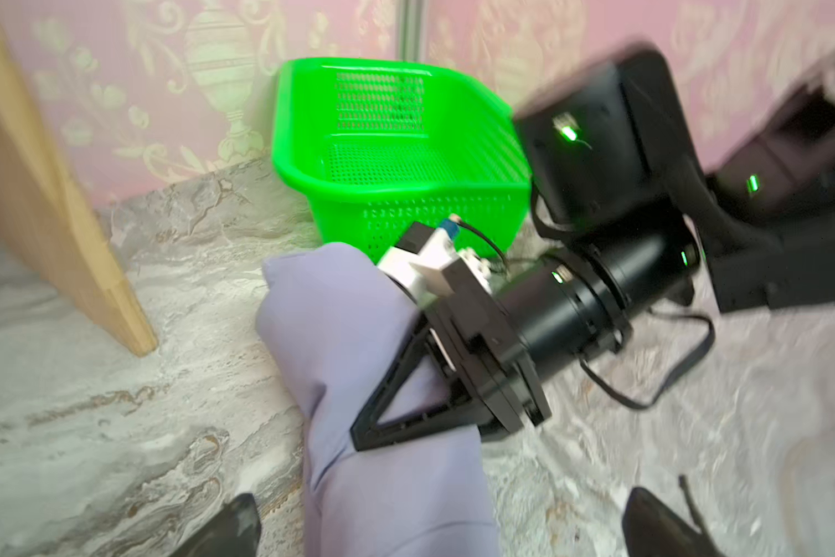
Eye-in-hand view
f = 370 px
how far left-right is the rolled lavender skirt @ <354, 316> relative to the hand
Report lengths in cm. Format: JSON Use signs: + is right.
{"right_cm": -5.2}
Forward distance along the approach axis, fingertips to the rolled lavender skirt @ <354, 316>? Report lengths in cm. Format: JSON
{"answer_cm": 12.7}
